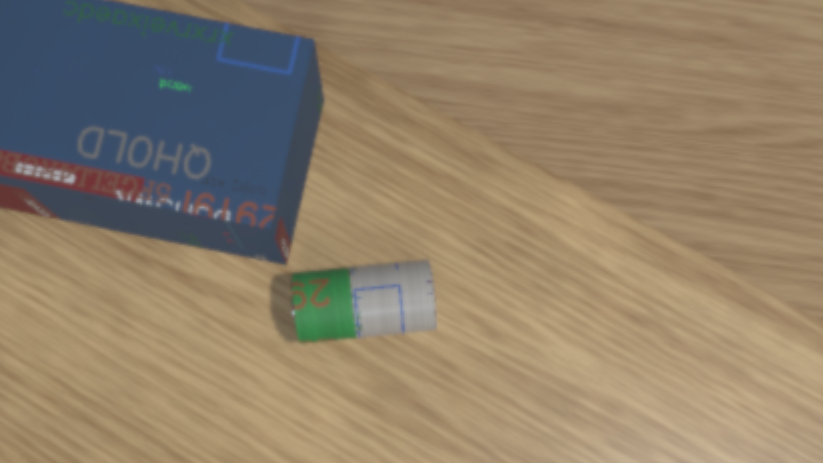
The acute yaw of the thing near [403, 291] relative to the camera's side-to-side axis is 6 degrees.
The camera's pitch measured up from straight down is 15 degrees.
